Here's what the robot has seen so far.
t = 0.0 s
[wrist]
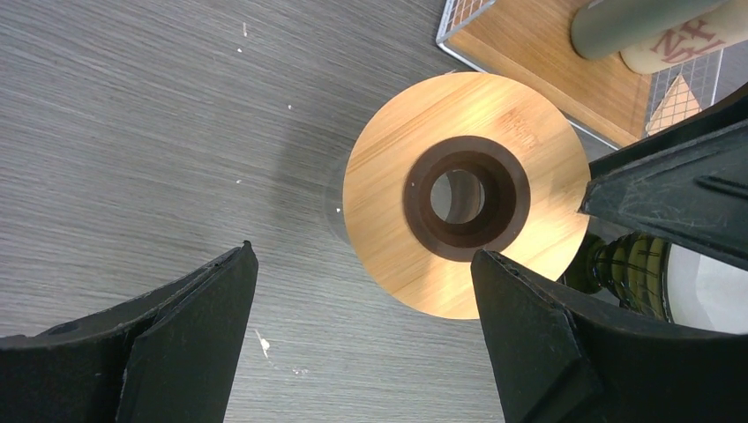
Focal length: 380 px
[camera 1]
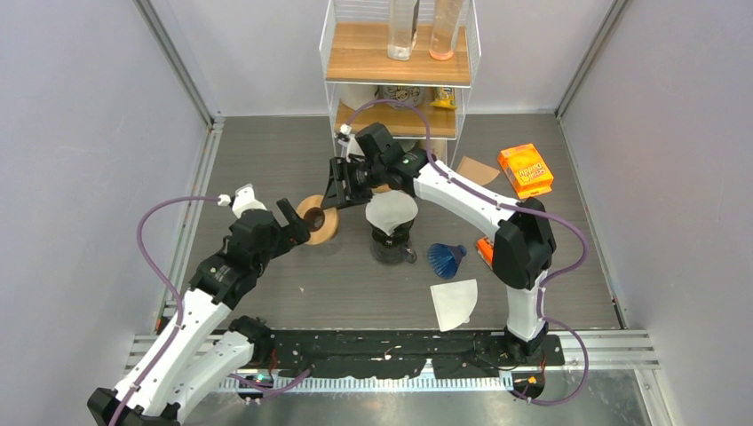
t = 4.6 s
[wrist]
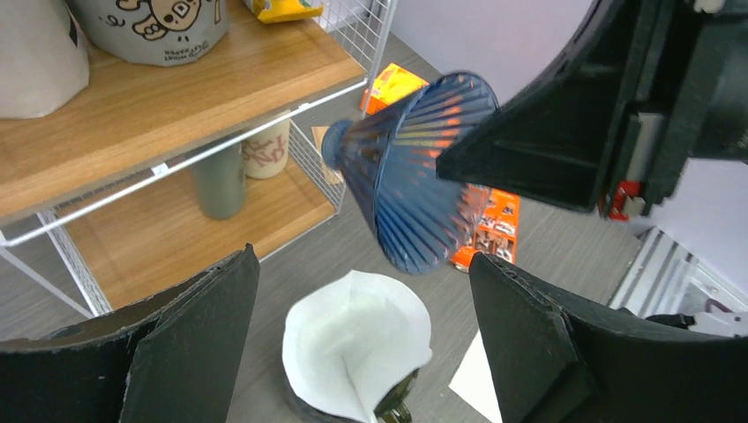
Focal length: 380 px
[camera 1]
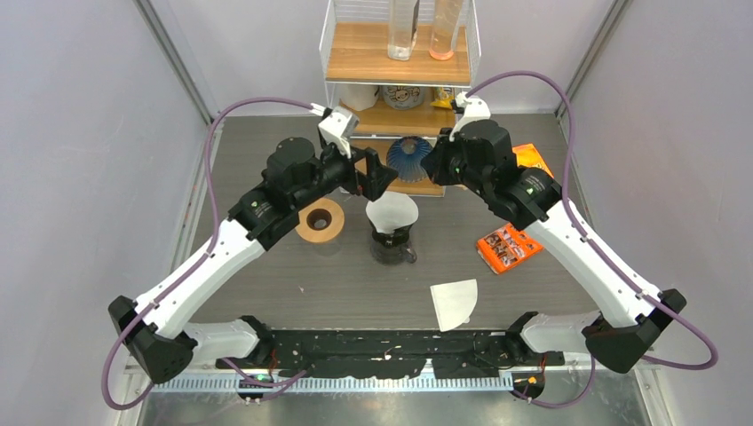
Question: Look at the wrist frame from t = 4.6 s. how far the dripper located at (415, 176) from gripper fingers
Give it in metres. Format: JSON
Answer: {"answer_m": 0.077}

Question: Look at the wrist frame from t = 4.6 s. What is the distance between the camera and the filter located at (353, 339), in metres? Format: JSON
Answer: {"answer_m": 0.343}

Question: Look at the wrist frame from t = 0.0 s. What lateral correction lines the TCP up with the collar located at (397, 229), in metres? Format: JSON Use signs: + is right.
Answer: {"right_m": 0.014}

